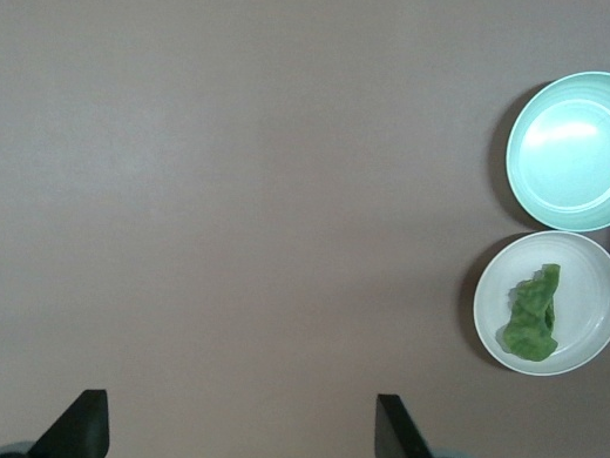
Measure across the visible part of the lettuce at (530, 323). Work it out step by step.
Physical span ≈ 11.1 cm
Endpoints: (529, 359), (532, 277)
Span in the image = √((532 − 529)² + (359 − 277)²) = 82 px
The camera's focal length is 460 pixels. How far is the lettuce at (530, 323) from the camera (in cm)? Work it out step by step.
Distance = focal length × physical span / span in the image = 460 × 11.1 / 82 = 62.3 cm
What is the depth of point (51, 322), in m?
0.631
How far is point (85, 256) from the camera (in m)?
0.617
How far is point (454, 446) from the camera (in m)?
0.652
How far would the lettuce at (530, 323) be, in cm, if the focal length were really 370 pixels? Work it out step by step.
Distance = focal length × physical span / span in the image = 370 × 11.1 / 82 = 50.1 cm
